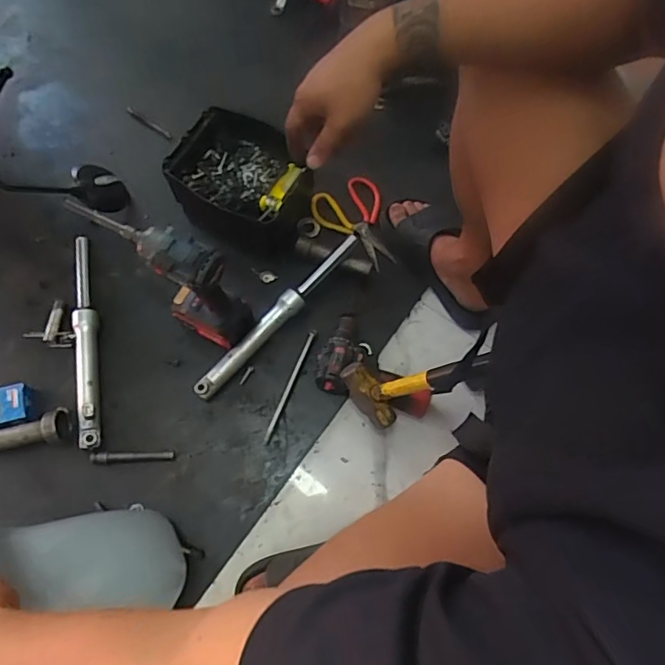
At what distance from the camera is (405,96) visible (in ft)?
3.37

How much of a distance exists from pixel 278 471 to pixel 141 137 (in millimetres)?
737

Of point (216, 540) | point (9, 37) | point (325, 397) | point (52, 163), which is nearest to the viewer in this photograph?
point (216, 540)

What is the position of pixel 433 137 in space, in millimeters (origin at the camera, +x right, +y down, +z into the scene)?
(217, -417, 1112)

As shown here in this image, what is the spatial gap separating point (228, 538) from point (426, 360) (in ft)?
1.49

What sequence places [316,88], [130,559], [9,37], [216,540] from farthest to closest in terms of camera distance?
1. [9,37]
2. [216,540]
3. [130,559]
4. [316,88]

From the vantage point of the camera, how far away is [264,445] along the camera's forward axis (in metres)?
0.88

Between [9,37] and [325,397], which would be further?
[9,37]

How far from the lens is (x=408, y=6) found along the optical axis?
0.48 metres

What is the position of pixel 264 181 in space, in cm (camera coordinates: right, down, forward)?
(-12.6, -27.8, 96.0)

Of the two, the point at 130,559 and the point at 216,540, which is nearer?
the point at 130,559

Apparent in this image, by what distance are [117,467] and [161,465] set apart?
72 mm

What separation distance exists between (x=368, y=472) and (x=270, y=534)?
187mm

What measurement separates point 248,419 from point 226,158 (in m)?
0.49

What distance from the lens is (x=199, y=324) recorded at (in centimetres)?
86.0

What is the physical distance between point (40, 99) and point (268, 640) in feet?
4.08

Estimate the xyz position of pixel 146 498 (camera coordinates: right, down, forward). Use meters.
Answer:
(-0.296, 0.263, 0.827)

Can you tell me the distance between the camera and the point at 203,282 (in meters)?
0.71

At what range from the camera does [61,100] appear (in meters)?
1.15

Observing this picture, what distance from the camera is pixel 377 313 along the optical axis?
0.92 m

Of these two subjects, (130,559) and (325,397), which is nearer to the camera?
(130,559)

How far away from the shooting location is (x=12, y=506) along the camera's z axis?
854mm

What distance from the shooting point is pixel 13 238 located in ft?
3.17
